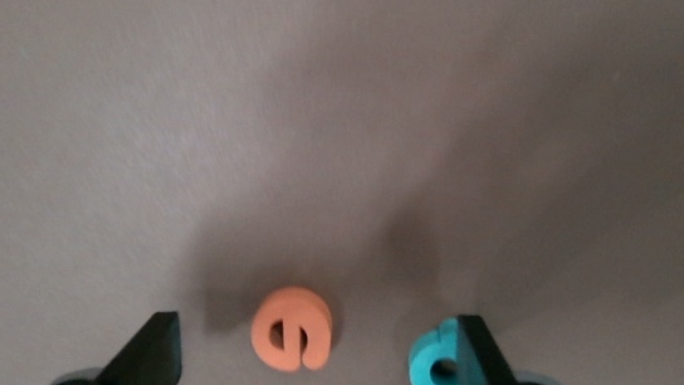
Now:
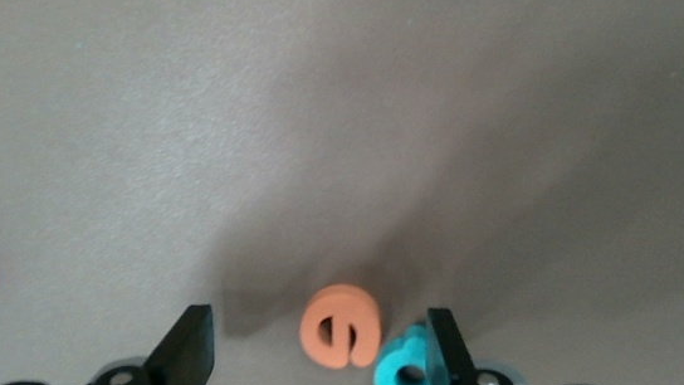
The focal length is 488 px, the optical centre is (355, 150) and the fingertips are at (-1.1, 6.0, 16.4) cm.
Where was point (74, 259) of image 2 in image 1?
[26, 266]
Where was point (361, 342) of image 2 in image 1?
[312, 345]
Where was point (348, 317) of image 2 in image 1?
[299, 321]
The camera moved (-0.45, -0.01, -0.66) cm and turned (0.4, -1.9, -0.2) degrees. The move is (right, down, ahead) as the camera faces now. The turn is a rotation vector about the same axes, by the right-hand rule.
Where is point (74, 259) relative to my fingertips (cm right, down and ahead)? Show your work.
Same point in image 1: (26, 266)
Lens distortion: small
Without the rotation = (26, 266) rotated by (-0.4, 1.9, 0.2) degrees = (48, 266)
Parallax in x = 48 - 74 = -26 px
Pixels from centre = 48 - 355 = -307 px
Depth = (focal length * move right - pixels from centre * move ahead) / parallax = (488 * (-0.45) - (-307) * (-0.66)) / (-26) = (-219.6 - 202.62) / (-26) = -422.22 / (-26) = 16.2 cm
Right of the camera = (x - centre x) * depth / focal length = (74 - 355) * 16.2 / 488 = -9.3 cm
Down from the camera = (y - centre y) * depth / focal length = (259 - 150) * 16.2 / 488 = 3.6 cm
Offset = (right, down, depth) - fingertips = (-9.3, 3.6, 16.2) - (-1.1, 6.0, 16.4) = (-8.2, -2.4, -0.2) cm
Between the fingers? no
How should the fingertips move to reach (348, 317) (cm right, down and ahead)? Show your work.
Same point in image 1: (299, 321)
Lens distortion: too large to triangulate
Depth by eye ~ 15.3 cm
Right of the camera = (x - centre x) * depth / focal length = (348 - 355) * 15.3 / 488 = -0.2 cm
Down from the camera = (y - centre y) * depth / focal length = (317 - 150) * 15.3 / 488 = 5.2 cm
Offset = (right, down, depth) - fingertips = (-0.2, 5.2, 15.3) - (-1.1, 6.0, 16.4) = (0.9, -0.8, -1.1) cm
Between the fingers? yes
